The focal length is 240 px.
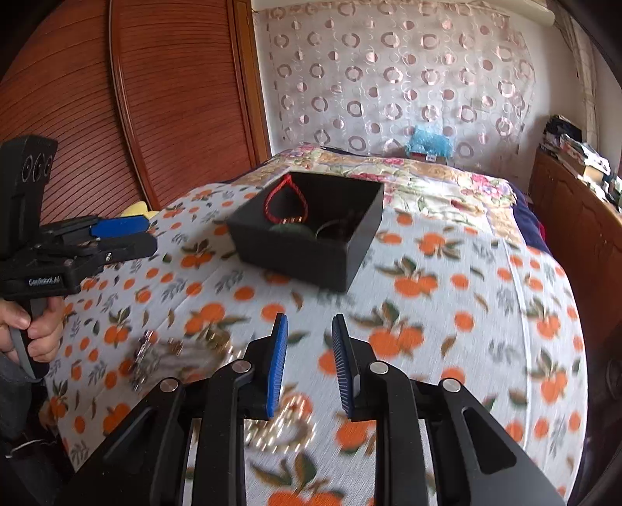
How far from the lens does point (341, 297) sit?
210mm

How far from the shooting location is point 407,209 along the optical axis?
0.844 meters

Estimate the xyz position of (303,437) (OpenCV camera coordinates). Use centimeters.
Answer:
(-0.4, 11.3, 12.4)

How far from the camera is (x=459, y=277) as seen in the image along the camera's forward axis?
20.9cm

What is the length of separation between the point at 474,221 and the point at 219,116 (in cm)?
125.4

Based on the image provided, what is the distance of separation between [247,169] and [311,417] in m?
1.379

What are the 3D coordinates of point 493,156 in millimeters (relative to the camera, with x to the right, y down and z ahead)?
(1464, -842, 1356)

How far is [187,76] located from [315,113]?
1.372 metres

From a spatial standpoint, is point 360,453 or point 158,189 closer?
point 360,453

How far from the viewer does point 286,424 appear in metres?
0.133

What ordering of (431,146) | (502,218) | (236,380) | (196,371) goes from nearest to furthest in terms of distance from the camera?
(236,380) → (196,371) → (502,218) → (431,146)

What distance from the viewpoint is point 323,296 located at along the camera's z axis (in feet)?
0.703

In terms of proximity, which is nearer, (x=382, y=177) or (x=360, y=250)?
(x=360, y=250)

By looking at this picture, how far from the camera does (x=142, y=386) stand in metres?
0.152

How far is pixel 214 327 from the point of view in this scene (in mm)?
198

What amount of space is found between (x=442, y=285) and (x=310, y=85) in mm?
2144

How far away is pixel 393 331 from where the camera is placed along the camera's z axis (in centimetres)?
17.9
